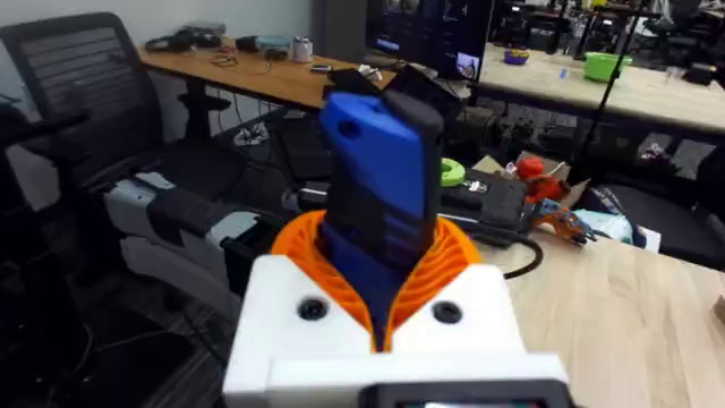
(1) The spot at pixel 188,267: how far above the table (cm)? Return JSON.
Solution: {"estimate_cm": 12.7}
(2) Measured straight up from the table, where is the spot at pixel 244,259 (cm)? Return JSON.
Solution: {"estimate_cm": 18.5}
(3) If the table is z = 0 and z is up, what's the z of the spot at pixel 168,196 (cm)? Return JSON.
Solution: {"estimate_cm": 19.0}
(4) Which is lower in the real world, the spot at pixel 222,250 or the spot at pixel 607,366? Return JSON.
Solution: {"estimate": "spot at pixel 607,366"}
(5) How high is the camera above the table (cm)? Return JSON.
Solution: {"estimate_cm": 43.6}
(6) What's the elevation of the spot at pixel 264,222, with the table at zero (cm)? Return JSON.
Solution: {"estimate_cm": 19.1}
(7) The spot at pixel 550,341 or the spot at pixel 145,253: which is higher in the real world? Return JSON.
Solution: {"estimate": "spot at pixel 145,253"}
